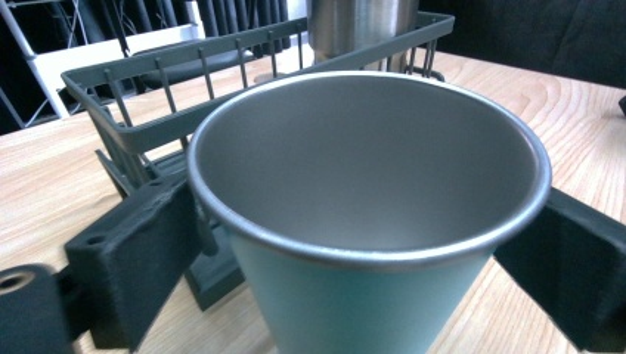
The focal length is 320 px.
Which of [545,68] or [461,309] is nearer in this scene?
[461,309]

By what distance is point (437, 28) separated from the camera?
214 millimetres

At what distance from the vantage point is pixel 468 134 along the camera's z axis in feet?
0.299

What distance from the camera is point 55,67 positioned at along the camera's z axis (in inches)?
54.05

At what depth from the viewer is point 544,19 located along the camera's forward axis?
1008 mm

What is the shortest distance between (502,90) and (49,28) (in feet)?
6.282

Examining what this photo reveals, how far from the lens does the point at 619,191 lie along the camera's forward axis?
0.748 ft

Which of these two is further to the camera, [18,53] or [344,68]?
[18,53]

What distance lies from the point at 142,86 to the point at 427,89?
42.94 inches

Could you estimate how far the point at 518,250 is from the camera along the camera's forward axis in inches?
3.06

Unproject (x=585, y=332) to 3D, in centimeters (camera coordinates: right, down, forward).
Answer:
(5.4, 3.1, 6.4)

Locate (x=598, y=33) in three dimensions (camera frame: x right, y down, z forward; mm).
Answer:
(831, -420, 928)

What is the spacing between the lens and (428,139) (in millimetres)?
102

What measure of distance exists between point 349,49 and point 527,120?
22.8 centimetres

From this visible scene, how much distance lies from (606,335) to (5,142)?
17.57 inches

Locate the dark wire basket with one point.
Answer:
(148, 126)

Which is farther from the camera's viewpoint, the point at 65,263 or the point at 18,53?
the point at 18,53

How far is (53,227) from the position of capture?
0.216m
